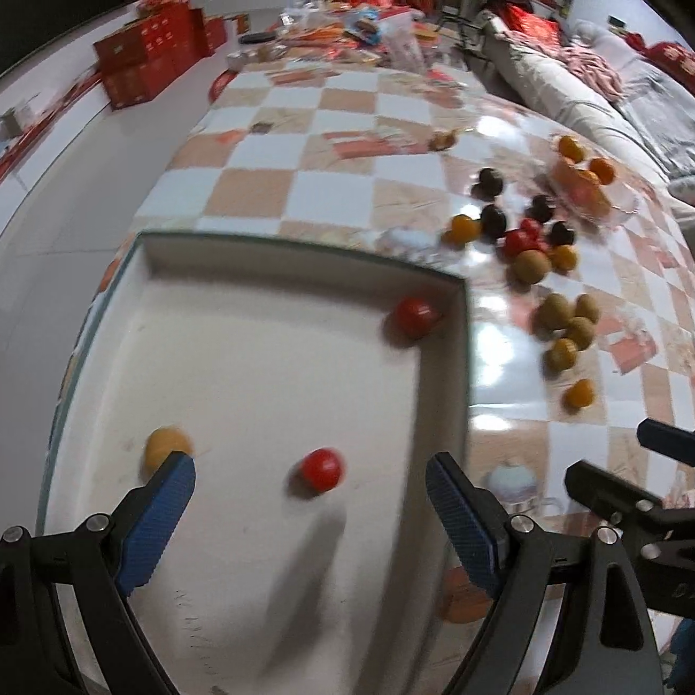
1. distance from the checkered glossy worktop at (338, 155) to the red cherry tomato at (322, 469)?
26.4 centimeters
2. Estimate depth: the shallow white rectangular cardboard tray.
20.4 centimeters
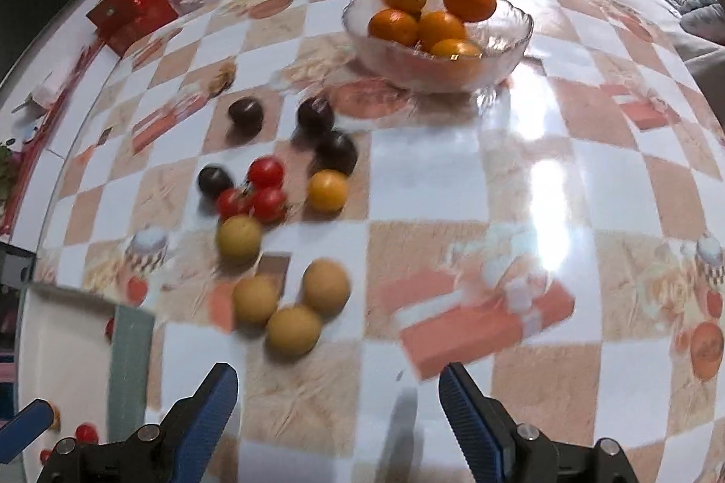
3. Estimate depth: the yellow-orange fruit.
16.3 centimeters
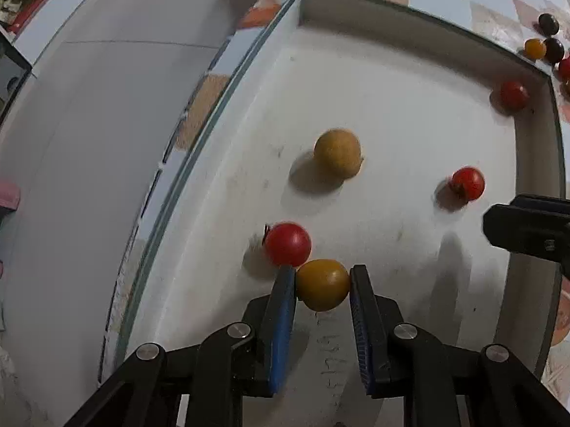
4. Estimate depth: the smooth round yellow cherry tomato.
11.2 centimeters
